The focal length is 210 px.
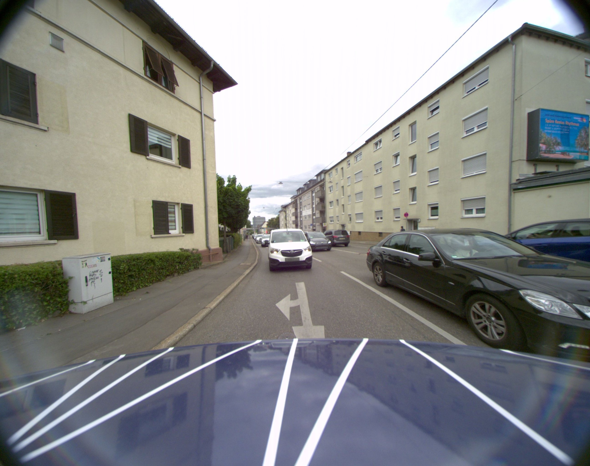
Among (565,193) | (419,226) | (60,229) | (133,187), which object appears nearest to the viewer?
(60,229)

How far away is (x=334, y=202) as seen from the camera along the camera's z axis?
38075 mm

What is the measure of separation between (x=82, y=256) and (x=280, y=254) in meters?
5.90

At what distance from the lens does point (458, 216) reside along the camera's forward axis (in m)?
15.6

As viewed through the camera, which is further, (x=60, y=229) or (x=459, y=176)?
(x=459, y=176)

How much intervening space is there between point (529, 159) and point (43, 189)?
2110 cm

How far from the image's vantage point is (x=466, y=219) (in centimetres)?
1496

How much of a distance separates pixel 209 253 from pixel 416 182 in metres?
18.8

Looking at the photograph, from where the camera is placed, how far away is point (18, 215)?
16.7ft

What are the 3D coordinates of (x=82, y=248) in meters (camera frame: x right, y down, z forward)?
(-6.20, 0.38, 6.00)

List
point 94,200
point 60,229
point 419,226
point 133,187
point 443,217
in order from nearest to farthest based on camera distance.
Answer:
point 60,229 < point 94,200 < point 133,187 < point 443,217 < point 419,226

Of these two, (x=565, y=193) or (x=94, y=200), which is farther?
(x=565, y=193)

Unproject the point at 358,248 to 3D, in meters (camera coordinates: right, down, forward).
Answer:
(5.50, 1.14, 18.40)

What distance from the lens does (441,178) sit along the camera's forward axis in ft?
55.2

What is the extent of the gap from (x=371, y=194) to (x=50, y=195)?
26.8 meters

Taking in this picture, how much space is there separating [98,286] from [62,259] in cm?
295

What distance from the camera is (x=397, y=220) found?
72.3 feet

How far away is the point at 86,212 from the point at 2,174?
5.33 feet

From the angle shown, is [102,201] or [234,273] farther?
[234,273]

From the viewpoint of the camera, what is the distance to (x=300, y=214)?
2553 inches

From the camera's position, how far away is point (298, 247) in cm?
837

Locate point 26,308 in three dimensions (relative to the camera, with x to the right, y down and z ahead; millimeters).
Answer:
(-4099, 1110, 3146)

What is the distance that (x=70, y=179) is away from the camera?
5.79m
